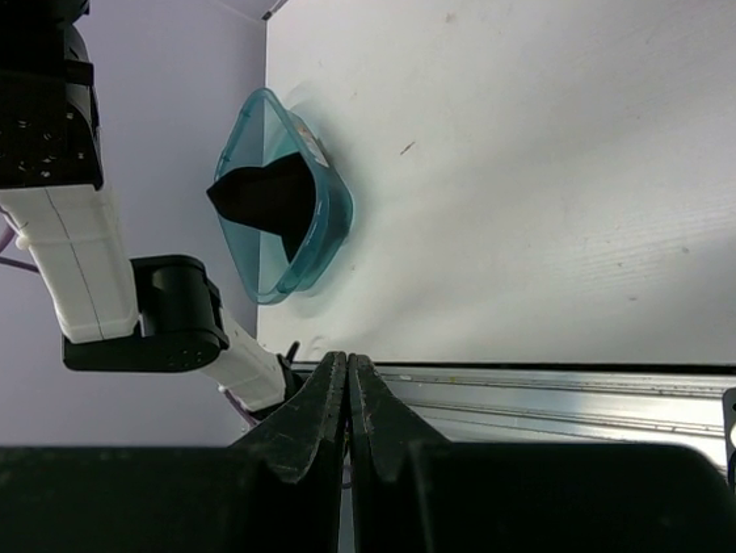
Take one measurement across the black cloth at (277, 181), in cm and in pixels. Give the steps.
Real span: about 13.4 cm
Endpoints: (249, 226), (295, 154)
Apparent span = sqrt((295 - 249)^2 + (226 - 154)^2) = 85 px
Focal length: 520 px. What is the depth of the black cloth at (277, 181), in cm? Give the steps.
Distance = focal length * real span / apparent span = 520 * 13.4 / 85 = 82.0 cm
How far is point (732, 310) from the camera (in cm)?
39.3
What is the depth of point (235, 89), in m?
1.076
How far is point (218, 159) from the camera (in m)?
1.032
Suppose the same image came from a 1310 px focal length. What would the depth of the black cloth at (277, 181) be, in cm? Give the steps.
Distance = focal length * real span / apparent span = 1310 * 13.4 / 85 = 206.5 cm
